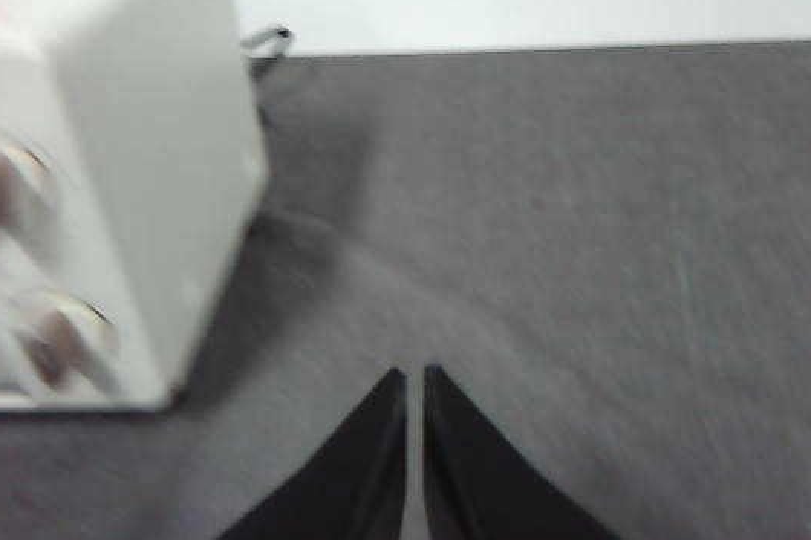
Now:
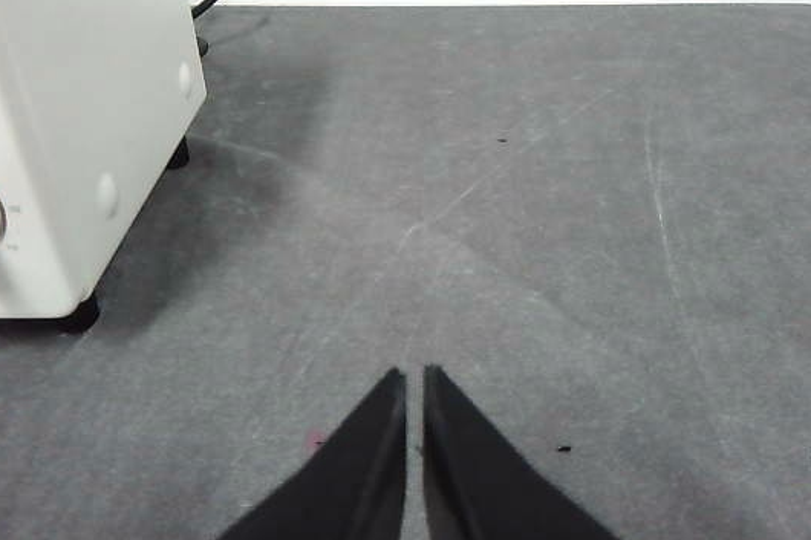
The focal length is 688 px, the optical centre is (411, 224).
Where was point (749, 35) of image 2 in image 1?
[780, 78]
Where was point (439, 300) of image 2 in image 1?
[478, 376]
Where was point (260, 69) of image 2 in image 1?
[311, 129]
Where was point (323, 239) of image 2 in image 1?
[373, 313]
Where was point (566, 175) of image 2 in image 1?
[596, 242]
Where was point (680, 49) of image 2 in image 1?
[710, 96]
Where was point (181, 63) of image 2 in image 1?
[244, 155]
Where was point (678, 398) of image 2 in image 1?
[691, 477]
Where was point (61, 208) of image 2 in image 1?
[157, 318]
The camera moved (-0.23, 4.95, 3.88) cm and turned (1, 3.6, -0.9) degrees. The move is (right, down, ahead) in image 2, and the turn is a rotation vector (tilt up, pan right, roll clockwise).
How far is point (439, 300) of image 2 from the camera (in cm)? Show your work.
In image 1: (478, 376)
Lens distortion: small
With the camera's turn undone = (478, 376) rotated by (-1, -3.6, 0.9) degrees = (432, 389)
Shift in y = 389 − 300 = 89 px
Pixels from centre = 389 − 224 = 165 px
Depth = (focal length × move down − pixels from centre × move ahead) ÷ shift = (688 × 4.95 − 165 × 3.88) ÷ 89 = (3405.6 − 640.2) ÷ 89 = 2765.4 ÷ 89 = 31.1 cm
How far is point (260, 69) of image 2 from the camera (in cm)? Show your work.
In image 1: (311, 129)
Lens distortion: small
With the camera's turn undone = (311, 129) rotated by (-1, -3.6, 0.9) degrees = (268, 138)
Shift in y = 138 − 69 = 69 px
Pixels from centre = 138 − 224 = -86 px
Depth = (focal length × move down − pixels from centre × move ahead) ÷ shift = (688 × 4.95 − (-86) × 3.88) ÷ 69 = (3405.6 − (-333.68)) ÷ 69 = 3739.28 ÷ 69 = 54.2 cm
